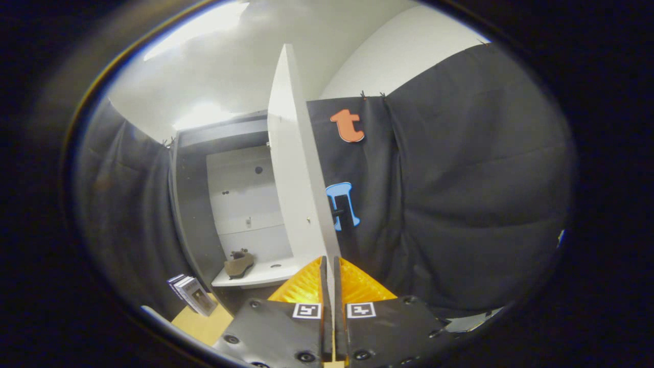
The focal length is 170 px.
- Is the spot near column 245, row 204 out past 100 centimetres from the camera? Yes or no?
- no
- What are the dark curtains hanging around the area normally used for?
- Covering or screening off a space
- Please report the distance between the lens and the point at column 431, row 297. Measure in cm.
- approximately 78.3 centimetres
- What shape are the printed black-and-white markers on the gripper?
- The markers are roughly square.
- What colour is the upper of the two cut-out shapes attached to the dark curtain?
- The upper cut-out is orange.
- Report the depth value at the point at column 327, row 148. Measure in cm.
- approximately 99.0 centimetres
